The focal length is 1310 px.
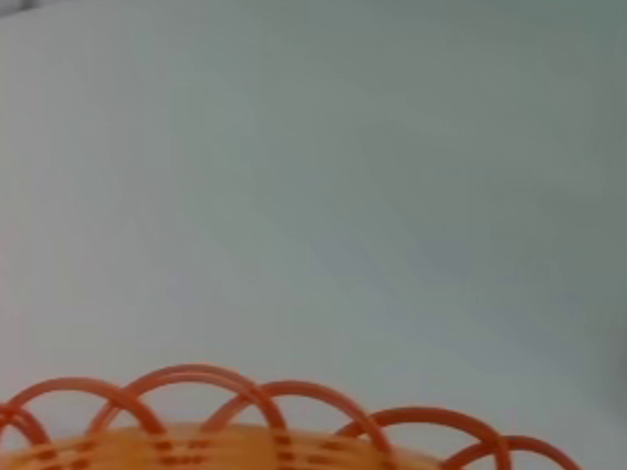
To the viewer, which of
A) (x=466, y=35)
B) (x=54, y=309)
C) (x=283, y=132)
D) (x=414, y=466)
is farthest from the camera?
(x=466, y=35)

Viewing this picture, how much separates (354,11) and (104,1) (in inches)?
5.33

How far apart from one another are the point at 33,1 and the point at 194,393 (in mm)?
292

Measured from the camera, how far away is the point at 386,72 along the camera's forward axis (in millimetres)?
642

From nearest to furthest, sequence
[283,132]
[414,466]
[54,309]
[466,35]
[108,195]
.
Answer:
[414,466], [54,309], [108,195], [283,132], [466,35]

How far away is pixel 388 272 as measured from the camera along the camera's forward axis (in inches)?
18.89

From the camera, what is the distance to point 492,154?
1.911 feet

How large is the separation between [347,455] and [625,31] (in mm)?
484

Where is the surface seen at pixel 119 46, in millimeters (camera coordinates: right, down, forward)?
(-89, -87, 609)

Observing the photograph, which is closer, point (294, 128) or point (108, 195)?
point (108, 195)

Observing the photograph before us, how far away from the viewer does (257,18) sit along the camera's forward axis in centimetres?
67.3

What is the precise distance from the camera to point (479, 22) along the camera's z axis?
0.729m

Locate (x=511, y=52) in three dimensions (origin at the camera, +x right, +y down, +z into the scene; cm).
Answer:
(10.7, -9.8, 69.8)

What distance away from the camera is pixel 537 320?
0.469 metres

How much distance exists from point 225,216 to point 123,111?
8.7 centimetres

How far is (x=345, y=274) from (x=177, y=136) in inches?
4.38

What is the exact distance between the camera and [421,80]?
639mm

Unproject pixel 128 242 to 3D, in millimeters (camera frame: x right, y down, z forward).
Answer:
(-64, 2, 466)

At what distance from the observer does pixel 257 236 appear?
486mm

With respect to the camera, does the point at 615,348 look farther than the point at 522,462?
Yes

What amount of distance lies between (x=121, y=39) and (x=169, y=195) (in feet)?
0.472

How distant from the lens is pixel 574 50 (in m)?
0.720
